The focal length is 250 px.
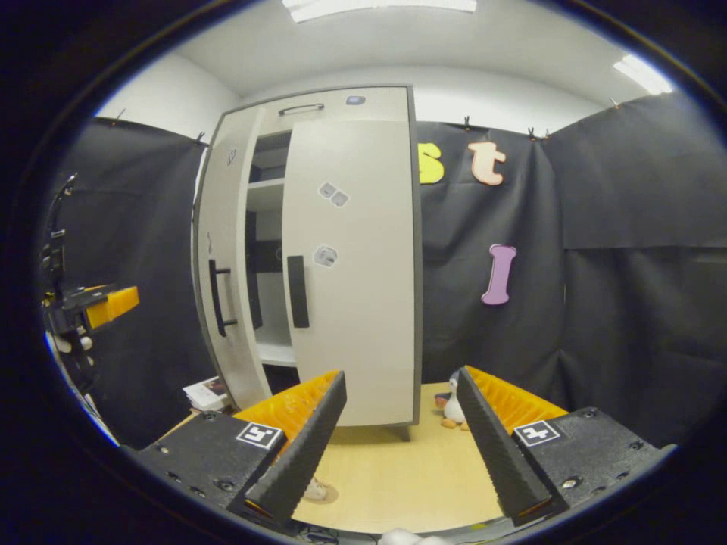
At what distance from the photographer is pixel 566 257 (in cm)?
83.4

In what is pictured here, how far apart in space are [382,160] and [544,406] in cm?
49.1

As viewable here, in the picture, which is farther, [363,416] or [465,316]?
[465,316]

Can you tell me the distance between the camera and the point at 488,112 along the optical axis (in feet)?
3.033

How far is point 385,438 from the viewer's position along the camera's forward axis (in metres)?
0.586

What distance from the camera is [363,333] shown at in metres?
0.465

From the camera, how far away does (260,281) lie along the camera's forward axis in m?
0.763

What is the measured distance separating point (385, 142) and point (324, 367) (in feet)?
1.775

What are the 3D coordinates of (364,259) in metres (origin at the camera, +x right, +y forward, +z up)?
(0.002, 0.449, 0.028)

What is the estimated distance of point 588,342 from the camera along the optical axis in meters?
0.668

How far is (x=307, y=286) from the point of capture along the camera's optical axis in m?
0.439

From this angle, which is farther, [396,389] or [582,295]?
[582,295]

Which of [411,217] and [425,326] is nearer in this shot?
[411,217]

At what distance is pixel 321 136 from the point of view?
418 mm

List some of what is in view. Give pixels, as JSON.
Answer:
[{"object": "round coaster", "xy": [319, 493]}, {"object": "toy penguin", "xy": [452, 401]}]

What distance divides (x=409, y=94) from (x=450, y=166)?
0.592 m

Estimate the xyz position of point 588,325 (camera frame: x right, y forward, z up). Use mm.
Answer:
(968, 688, -264)

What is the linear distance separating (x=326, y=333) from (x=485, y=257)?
2.644ft
